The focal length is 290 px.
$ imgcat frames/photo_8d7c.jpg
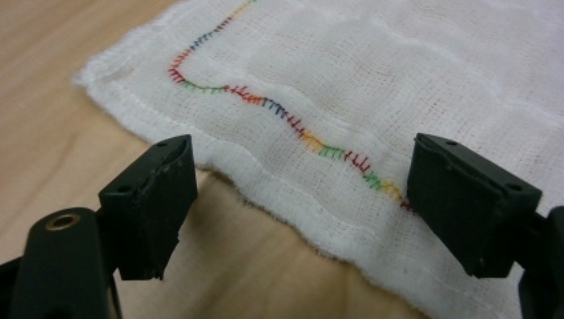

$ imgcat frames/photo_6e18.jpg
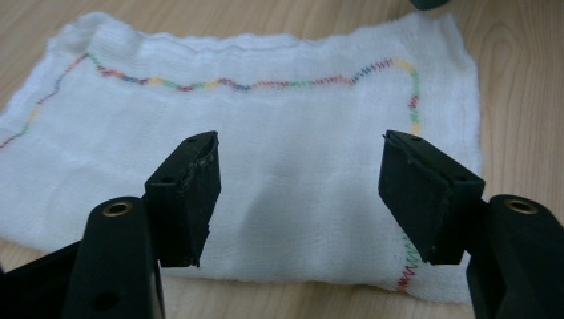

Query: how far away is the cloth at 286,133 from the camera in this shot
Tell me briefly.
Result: 157 millimetres.
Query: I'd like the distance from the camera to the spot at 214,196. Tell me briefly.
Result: Maybe 98 millimetres.
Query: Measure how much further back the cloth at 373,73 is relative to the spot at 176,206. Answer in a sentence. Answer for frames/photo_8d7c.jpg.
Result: Depth difference is 45 millimetres.
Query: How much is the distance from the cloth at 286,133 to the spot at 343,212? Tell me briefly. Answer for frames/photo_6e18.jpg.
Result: Looks like 52 millimetres.
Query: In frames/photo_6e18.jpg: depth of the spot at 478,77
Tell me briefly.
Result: 162 millimetres or so.
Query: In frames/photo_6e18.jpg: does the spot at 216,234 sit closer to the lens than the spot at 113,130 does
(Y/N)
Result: Y
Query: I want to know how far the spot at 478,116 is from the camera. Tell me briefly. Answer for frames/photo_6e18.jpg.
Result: Close to 151 millimetres.
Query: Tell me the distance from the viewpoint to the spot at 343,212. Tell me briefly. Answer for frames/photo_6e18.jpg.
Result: Approximately 134 millimetres.
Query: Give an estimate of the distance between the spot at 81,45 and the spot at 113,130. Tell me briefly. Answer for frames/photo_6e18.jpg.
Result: Best guess: 86 millimetres.
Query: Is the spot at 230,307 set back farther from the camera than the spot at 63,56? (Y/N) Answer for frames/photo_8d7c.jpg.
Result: N
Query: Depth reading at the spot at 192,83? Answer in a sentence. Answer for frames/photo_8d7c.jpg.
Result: It's about 122 millimetres away.
